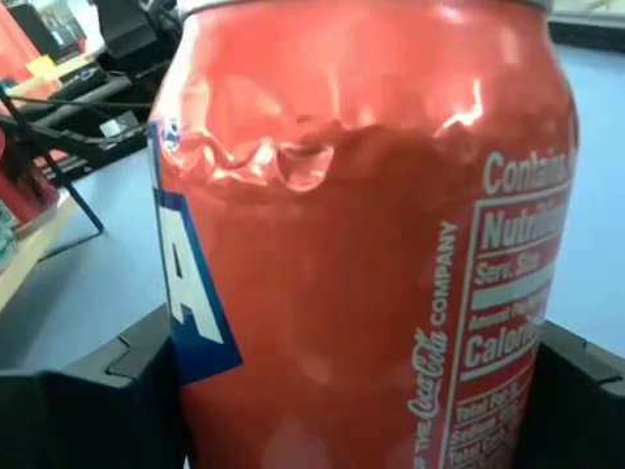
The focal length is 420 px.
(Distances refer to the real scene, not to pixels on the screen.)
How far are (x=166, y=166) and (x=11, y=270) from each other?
0.274 m

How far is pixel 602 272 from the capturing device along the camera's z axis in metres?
0.158

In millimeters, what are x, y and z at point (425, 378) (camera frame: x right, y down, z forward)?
(16, 21, 61)

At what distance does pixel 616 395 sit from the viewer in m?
0.059

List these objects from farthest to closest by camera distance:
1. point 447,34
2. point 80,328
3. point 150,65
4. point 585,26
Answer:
1. point 150,65
2. point 585,26
3. point 80,328
4. point 447,34

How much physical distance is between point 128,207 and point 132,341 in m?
0.398

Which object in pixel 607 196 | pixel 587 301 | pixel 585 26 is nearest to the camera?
pixel 587 301

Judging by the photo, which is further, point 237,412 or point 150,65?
point 150,65

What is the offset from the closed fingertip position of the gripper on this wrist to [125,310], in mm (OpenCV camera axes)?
(-126, 29, 153)

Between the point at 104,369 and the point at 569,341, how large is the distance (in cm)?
7.9

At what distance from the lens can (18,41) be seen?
2.928 meters

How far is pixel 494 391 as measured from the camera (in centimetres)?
6.6

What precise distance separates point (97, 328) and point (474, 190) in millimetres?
263

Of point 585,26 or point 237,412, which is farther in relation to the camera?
point 585,26

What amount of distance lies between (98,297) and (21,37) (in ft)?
11.816

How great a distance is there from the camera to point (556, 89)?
62 millimetres

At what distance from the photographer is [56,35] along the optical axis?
9.724 ft

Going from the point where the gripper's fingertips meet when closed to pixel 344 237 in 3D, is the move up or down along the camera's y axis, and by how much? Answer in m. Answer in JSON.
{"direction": "up", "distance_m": 0.019}

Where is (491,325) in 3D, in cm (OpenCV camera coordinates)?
(2.6, 1.3, 6.2)

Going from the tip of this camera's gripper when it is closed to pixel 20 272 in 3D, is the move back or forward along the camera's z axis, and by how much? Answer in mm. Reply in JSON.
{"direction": "forward", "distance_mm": 169}

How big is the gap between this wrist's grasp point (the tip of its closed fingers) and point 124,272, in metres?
0.246

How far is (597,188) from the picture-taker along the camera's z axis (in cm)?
19.7

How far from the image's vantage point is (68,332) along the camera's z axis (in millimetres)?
266

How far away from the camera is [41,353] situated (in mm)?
256

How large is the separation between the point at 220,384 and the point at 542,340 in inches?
2.25

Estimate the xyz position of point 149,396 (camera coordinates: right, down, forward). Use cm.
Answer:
(-2.6, 2.6, 6.6)

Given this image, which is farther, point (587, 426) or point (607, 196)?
point (607, 196)
